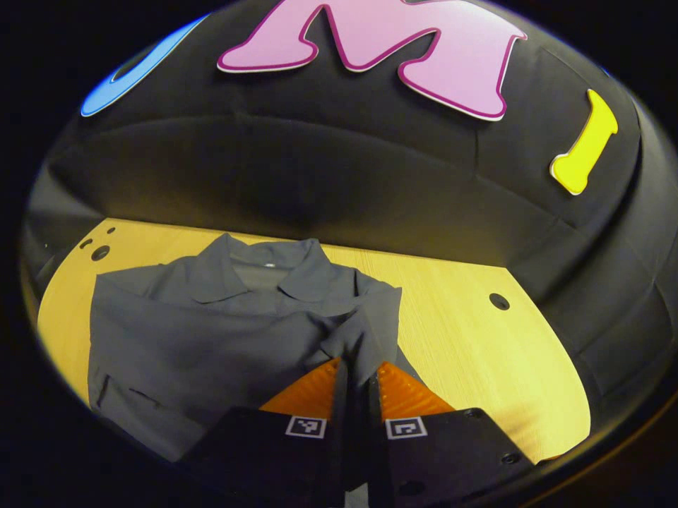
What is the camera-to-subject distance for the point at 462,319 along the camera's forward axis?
0.314 m

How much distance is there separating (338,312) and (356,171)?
210mm

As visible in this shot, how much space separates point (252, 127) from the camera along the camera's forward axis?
224 millimetres

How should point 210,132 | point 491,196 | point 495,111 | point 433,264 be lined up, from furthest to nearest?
point 433,264, point 491,196, point 210,132, point 495,111

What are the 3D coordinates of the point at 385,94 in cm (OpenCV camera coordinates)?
(4.4, -19.6, 18.2)

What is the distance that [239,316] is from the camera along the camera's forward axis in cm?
24.9

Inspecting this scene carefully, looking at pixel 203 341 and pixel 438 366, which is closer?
pixel 203 341

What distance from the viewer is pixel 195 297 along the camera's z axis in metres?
0.259

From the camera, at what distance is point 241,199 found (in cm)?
32.5

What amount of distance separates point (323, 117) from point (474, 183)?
0.763 ft

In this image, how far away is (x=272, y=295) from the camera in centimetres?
29.5

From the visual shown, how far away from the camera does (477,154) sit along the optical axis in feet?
0.766

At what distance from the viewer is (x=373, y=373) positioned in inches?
4.51

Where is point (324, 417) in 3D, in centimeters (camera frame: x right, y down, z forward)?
(-0.8, 7.5, 6.9)

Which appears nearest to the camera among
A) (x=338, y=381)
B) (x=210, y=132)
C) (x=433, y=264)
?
(x=338, y=381)

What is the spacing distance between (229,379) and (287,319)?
11.1 centimetres

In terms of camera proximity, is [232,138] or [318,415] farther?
[232,138]

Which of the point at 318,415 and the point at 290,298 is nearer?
the point at 318,415

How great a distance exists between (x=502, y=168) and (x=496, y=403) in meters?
0.382

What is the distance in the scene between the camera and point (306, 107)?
20.6cm

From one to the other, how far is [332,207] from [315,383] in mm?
283

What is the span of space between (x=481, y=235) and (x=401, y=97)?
1.038 ft

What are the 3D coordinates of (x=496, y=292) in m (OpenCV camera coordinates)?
(0.329, 0.091, 0.384)
